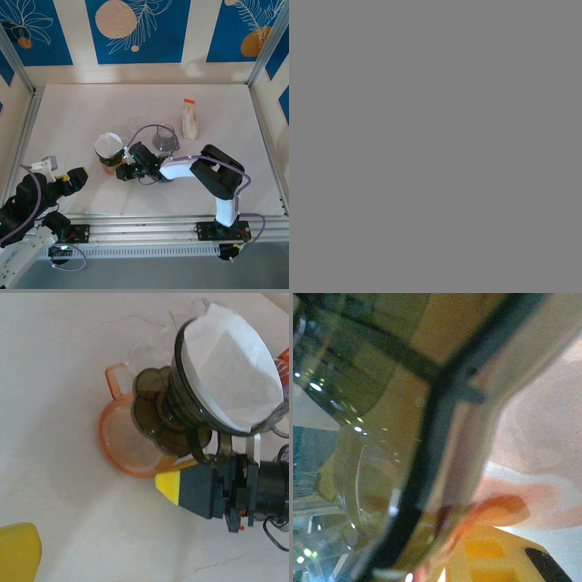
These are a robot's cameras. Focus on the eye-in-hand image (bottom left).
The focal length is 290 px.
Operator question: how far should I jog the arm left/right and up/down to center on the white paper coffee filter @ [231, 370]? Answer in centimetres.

Getting the TCP in line with the white paper coffee filter @ [231, 370] takes 3.3 cm to the right and 1.7 cm up.

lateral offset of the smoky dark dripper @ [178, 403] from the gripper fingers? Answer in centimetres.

The side-to-side move that centers the gripper on the smoky dark dripper @ [178, 403] is 0.5 cm to the left.

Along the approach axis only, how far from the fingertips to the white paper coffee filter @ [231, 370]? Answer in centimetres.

Measured along the approach axis, the fingertips are short of the white paper coffee filter @ [231, 370] by 14.3 cm.

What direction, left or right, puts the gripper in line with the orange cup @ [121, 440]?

For alignment with the orange cup @ [121, 440], the direction of travel is left.

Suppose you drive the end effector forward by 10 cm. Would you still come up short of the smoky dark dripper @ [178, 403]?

yes

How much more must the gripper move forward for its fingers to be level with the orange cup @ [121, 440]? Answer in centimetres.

Ignoring sideways offset, the orange cup @ [121, 440] is ahead of the fingertips along the tool axis by 23.4 cm.

